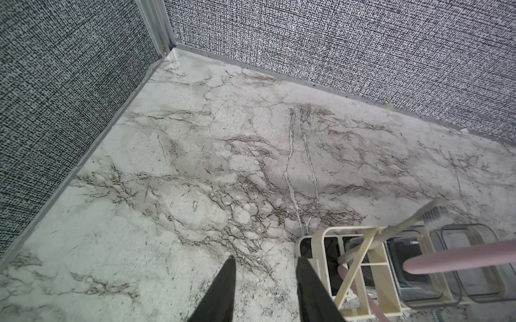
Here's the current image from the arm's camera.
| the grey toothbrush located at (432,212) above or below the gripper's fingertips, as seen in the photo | above |
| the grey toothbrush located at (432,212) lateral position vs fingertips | right: 132 millimetres |
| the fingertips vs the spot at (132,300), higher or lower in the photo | higher |
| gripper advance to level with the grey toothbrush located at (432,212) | 47 millimetres |
